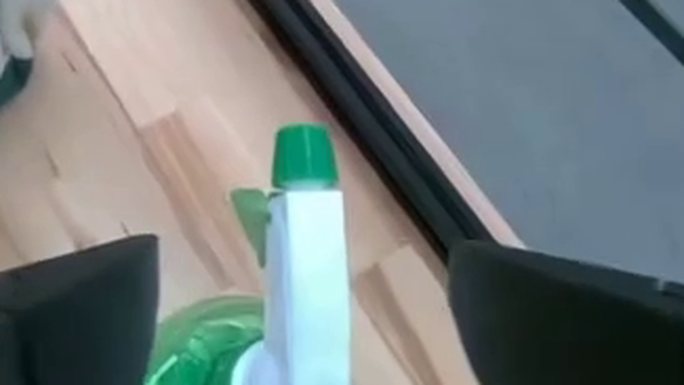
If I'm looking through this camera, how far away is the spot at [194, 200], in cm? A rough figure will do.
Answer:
33
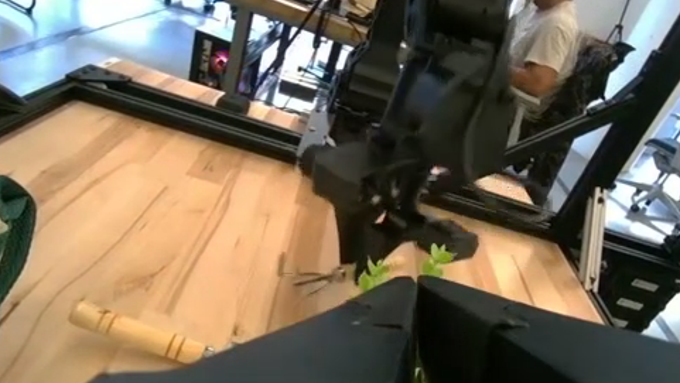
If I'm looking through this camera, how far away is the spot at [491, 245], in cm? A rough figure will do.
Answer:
63
